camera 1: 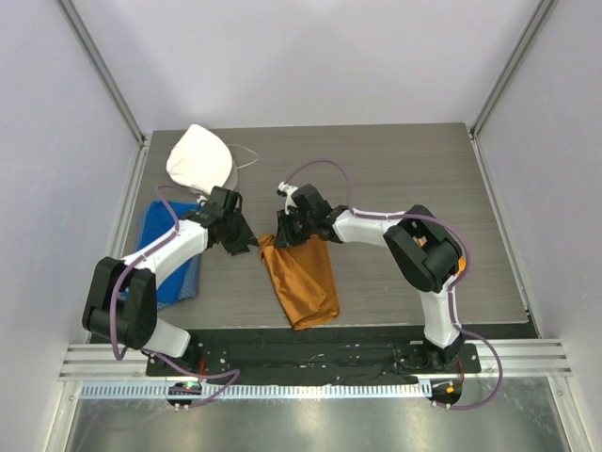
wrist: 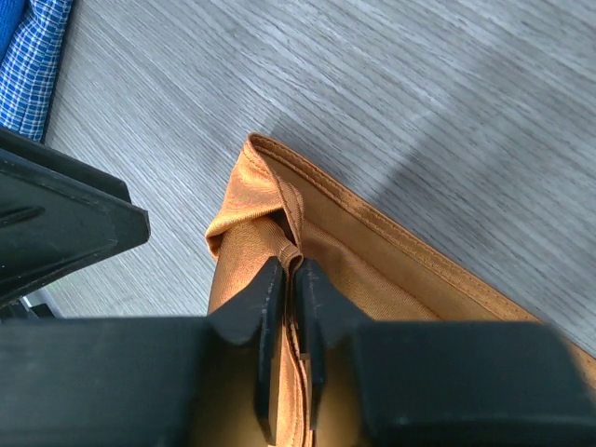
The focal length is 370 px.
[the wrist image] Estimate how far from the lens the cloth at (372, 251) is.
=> around 151 millimetres
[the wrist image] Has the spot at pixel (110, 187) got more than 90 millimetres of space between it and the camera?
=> yes
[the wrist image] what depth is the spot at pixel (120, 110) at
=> around 222 millimetres
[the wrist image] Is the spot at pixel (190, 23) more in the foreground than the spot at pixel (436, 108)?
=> no
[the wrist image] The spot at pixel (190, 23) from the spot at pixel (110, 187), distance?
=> around 94 millimetres
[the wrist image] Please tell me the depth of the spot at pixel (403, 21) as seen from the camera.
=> around 132 millimetres
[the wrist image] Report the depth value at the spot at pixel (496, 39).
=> around 118 millimetres
